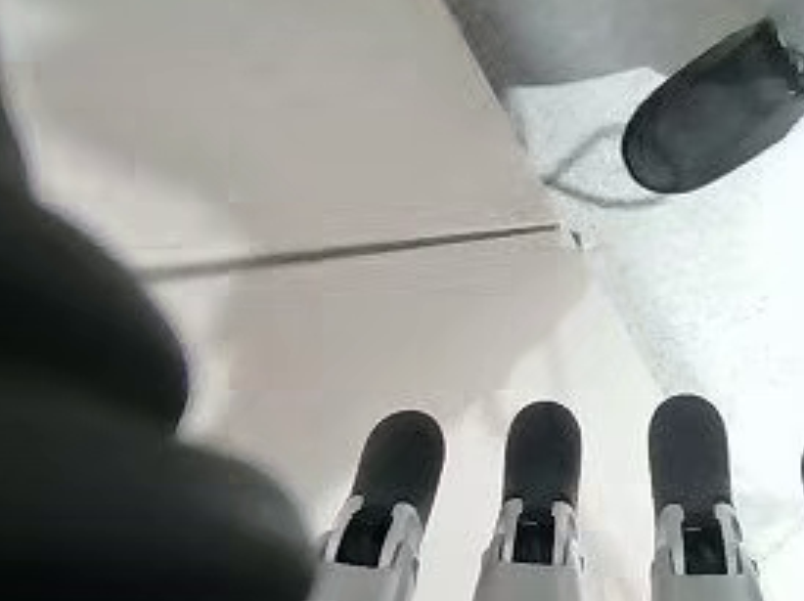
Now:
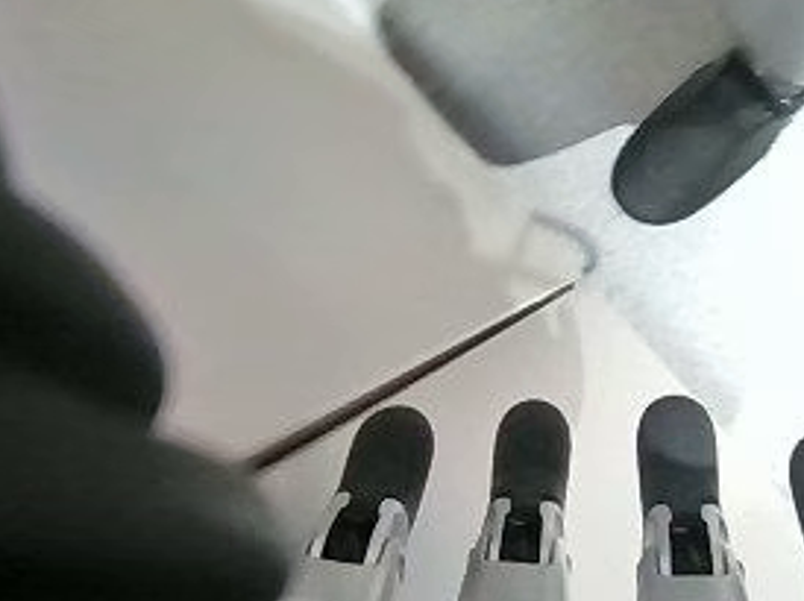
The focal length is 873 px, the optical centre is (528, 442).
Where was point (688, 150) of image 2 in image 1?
[704, 117]
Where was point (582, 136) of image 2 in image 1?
[606, 80]
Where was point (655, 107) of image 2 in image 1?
[681, 67]
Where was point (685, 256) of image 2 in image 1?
[683, 228]
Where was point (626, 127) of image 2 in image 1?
[647, 76]
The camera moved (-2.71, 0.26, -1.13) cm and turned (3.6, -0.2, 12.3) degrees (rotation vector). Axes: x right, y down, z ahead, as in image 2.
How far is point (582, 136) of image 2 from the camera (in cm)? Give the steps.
In image 1: (606, 80)
Lens distortion: small
Corrected for the turn = (606, 80) rotated by (-3.6, 0.2, -12.3) degrees = (536, 134)
Shift in x = 536 - 582 = -46 px
Pixels from centre = 536 - 528 = 8 px
Depth = (focal length * move right - pixels from centre * move ahead) / shift = (873 * (-2.71) - 8 * (-1.13)) / (-46) = (-2365.83 - (-9.04)) / (-46) = -2356.79 / (-46) = 51.2 cm
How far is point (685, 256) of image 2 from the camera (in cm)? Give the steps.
In image 1: (683, 228)
Lens distortion: small
Corrected for the turn = (683, 228) rotated by (-3.6, 0.2, -12.3) degrees = (641, 257)
Shift in x = 641 - 685 = -44 px
Pixels from centre = 641 - 528 = 113 px
Depth = (focal length * move right - pixels from centre * move ahead) / shift = (873 * (-2.71) - 113 * (-1.13)) / (-44) = (-2365.83 - (-127.69)) / (-44) = -2238.14 / (-44) = 50.9 cm
